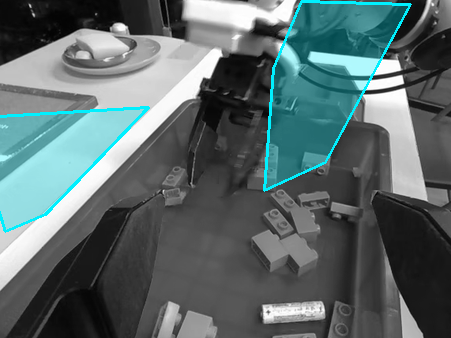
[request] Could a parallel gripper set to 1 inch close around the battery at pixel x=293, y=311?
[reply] Yes
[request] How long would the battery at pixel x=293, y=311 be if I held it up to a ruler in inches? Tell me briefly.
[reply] 1.8 inches or so.
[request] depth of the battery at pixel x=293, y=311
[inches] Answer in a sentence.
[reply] I'd estimate 8.9 inches.
